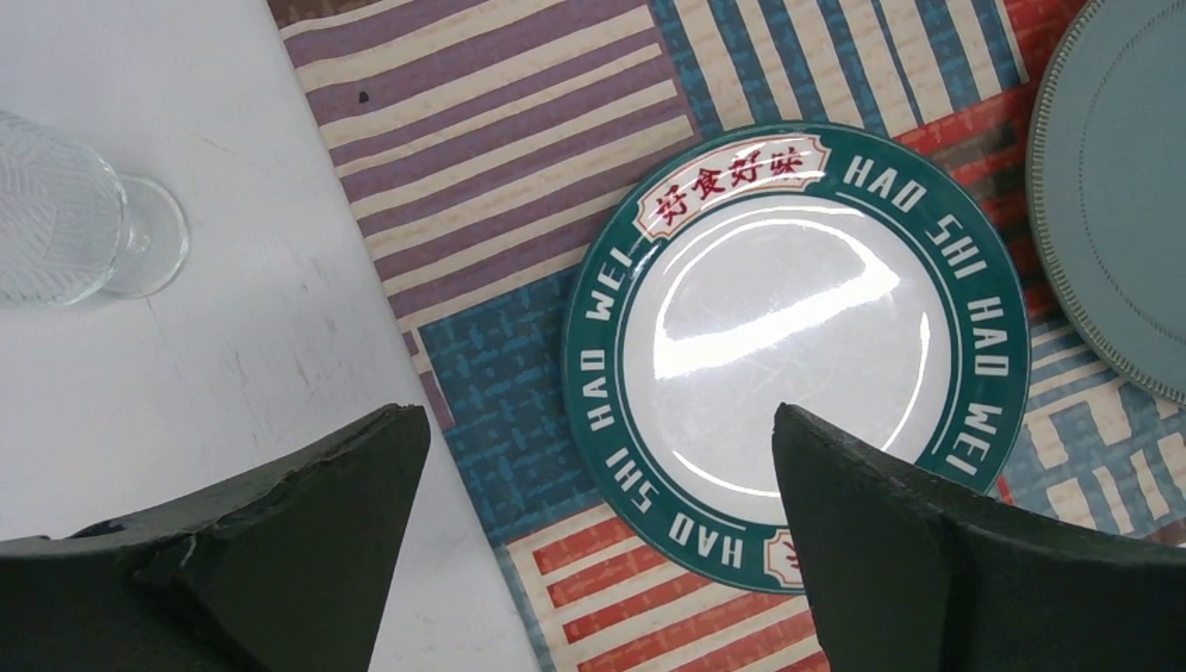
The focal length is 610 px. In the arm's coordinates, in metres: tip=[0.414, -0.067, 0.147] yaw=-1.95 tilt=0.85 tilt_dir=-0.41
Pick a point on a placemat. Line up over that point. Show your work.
Placemat: at (499, 105)
Spot straight below the gripper: (589, 379)
Offset right in the image ≈ -0.040 m
Offset up in the image ≈ 0.121 m
Image right, in the arm's axes = (cos(yaw), sin(yaw)) = (cos(-1.95), sin(-1.95)) = (-0.370, -0.929)
Image up, in the arm's axes = (-sin(yaw), cos(yaw)) = (0.929, -0.370)
Move = offset right × image right + offset up × image up = -0.040 × (-0.370, -0.929) + 0.121 × (0.929, -0.370) = (0.127, -0.008) m
Goal = tip + move = (0.414, -0.067) + (0.127, -0.008) = (0.541, -0.075) m
Distance to move = √(0.127² + (-0.008)²) = 0.127 m
Lined up already (within 0.02 m)? 0.127 ≥ 0.02, so no
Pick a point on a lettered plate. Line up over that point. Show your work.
Lettered plate: at (796, 279)
Spot straight below the gripper: (589, 379)
Offset right in the image ≈ 0.093 m
Offset up in the image ≈ 0.042 m
Image right, in the arm's axes = (cos(yaw), sin(yaw)) = (cos(-1.95), sin(-1.95)) = (-0.370, -0.929)
Image up, in the arm's axes = (-sin(yaw), cos(yaw)) = (0.929, -0.370)
Move = offset right × image right + offset up × image up = 0.093 × (-0.370, -0.929) + 0.042 × (0.929, -0.370) = (0.005, -0.102) m
Goal = tip + move = (0.414, -0.067) + (0.005, -0.102) = (0.419, -0.169) m
Distance to move = √(0.005² + (-0.102)²) = 0.102 m
Lined up already (within 0.02 m)? 0.102 ≥ 0.02, so no
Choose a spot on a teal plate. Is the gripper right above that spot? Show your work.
Teal plate: at (1105, 136)
Spot straight below the gripper: (589, 379)
Offset right in the image ≈ 0.232 m
Offset up in the image ≈ 0.106 m
Image right, in the arm's axes = (cos(yaw), sin(yaw)) = (cos(-1.95), sin(-1.95)) = (-0.370, -0.929)
Image up, in the arm's axes = (-sin(yaw), cos(yaw)) = (0.929, -0.370)
Move = offset right × image right + offset up × image up = 0.232 × (-0.370, -0.929) + 0.106 × (0.929, -0.370) = (0.013, -0.255) m
Goal = tip + move = (0.414, -0.067) + (0.013, -0.255) = (0.427, -0.322) m
Distance to move = √(0.013² + (-0.255)²) = 0.255 m
Lined up (within 0.02 m)? 0.255 ≥ 0.02, so no
